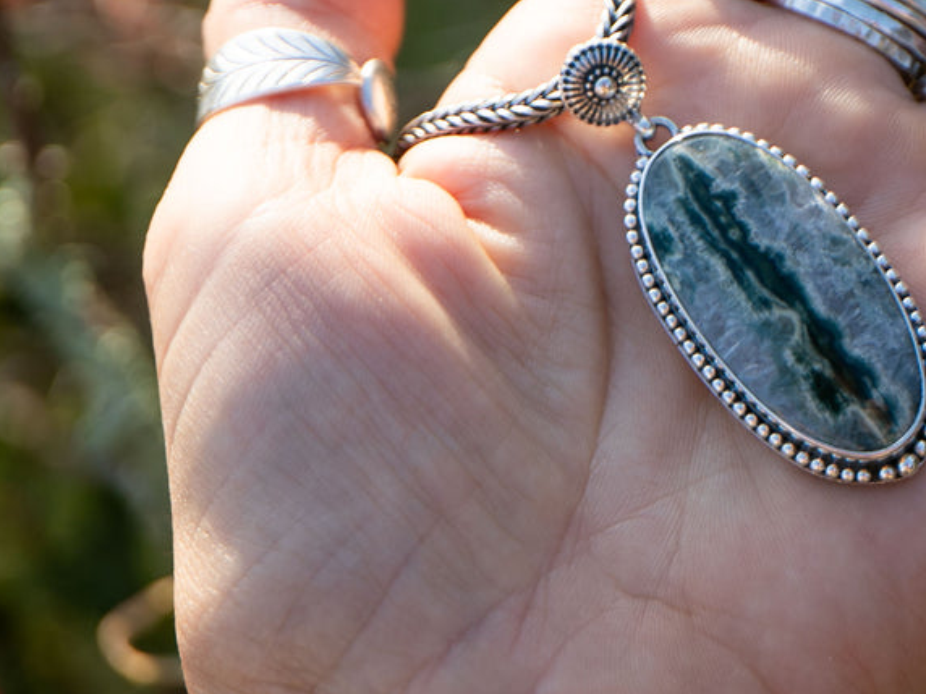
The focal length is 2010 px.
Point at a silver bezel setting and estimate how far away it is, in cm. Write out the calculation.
Position in the image: (734, 385)
Edges: (635, 165), (909, 473)
Apparent size = √((909 - 635)² + (473 - 165)²) = 412 px
Real size ≈ 4.5 cm
Distance from the camera = focal length × real size / apparent size = 2010 × 4.5 / 412 = 22.0 cm
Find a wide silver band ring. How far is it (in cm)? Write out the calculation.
Position in the image: (292, 75)
Edges: (206, 67), (394, 88)
Apparent size = √((394 - 206)² + (88 - 67)²) = 189 px
Real size ≈ 2.1 cm
Distance from the camera = focal length × real size / apparent size = 2010 × 2.1 / 189 = 22.3 cm
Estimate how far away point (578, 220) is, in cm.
22.9
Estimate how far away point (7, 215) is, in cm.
25.8
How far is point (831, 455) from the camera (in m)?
0.216
